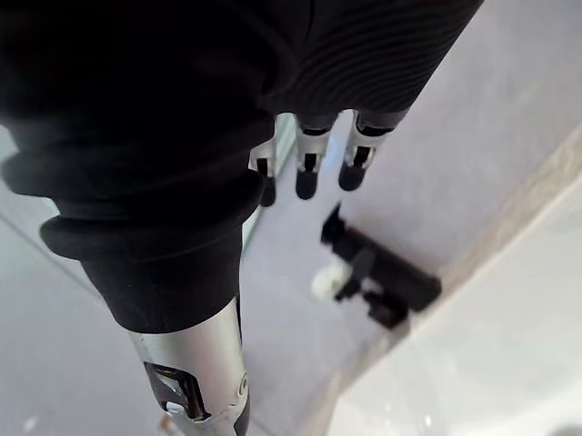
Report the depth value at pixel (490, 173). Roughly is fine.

Looks like 36 cm.

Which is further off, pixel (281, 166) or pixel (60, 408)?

Pixel (60, 408).

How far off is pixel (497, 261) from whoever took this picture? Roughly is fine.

Approximately 29 cm.

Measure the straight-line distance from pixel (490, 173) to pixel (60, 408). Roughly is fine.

Around 131 cm, point to point.

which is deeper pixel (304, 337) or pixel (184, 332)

It's pixel (304, 337).

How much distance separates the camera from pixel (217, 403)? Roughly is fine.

Close to 11 cm.

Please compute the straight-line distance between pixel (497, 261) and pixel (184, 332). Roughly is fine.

That's roughly 33 cm.

